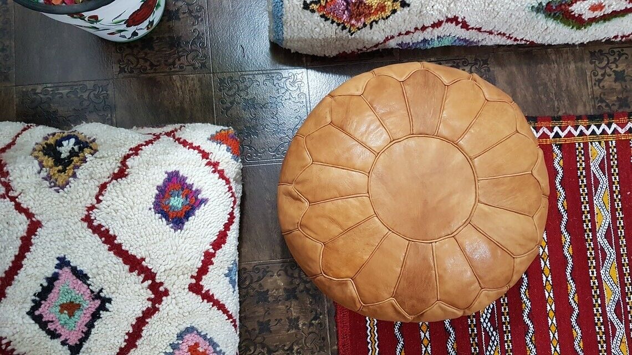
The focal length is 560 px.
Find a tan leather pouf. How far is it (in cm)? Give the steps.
Location: (414, 193)
Edge pixels: (280, 210), (547, 178)
Size in pixels = sqrt((547 - 280)**2 + (210 - 178)**2) = 269 px
True size ~ 52.0 cm
Depth = focal length * true size / size in pixels = 560 * 52.0 / 269 = 108.3 cm
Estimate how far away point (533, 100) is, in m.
1.484
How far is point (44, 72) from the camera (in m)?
1.474
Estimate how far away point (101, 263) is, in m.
1.271
